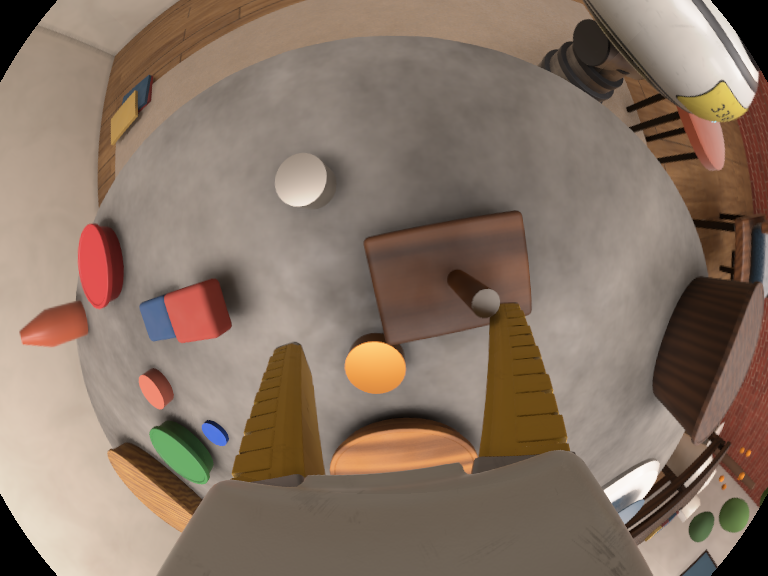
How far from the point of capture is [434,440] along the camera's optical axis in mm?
231

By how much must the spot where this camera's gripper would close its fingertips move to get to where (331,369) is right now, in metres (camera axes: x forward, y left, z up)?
(0.084, 0.060, -0.045)

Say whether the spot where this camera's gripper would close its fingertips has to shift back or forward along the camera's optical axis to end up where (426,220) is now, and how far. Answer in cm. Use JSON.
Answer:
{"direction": "forward", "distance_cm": 5.0}

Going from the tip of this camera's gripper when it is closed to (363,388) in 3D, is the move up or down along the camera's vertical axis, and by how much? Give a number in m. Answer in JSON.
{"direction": "down", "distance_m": 0.056}

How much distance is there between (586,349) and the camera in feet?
0.767

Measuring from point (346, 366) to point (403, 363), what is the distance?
0.166 ft

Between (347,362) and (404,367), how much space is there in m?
0.050

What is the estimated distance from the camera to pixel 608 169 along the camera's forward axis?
18.9 cm

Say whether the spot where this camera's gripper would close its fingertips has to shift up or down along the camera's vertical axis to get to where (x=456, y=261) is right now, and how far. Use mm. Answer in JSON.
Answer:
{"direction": "up", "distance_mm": 56}

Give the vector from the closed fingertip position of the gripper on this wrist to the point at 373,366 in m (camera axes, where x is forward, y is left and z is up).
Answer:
(0.059, 0.018, -0.033)

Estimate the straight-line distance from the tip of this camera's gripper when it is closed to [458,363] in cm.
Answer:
10.7

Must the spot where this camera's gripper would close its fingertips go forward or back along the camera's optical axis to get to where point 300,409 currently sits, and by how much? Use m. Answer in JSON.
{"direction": "back", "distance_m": 0.073}

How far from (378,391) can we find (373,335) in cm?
5.3

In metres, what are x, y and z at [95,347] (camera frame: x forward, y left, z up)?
(0.278, 0.566, -0.117)

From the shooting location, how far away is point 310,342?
0.243m

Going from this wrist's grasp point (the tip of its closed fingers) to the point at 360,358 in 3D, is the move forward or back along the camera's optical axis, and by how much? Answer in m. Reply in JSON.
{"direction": "forward", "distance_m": 0.058}

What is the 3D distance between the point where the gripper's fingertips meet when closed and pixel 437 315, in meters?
0.053

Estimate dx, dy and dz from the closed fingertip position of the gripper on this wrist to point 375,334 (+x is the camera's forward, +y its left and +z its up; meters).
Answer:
(0.069, 0.016, -0.006)

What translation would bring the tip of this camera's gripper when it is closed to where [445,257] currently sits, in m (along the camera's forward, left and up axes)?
(0.028, -0.038, 0.059)

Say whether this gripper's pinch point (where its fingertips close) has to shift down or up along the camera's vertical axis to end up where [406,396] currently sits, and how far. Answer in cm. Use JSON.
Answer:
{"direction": "down", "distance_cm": 7.5}
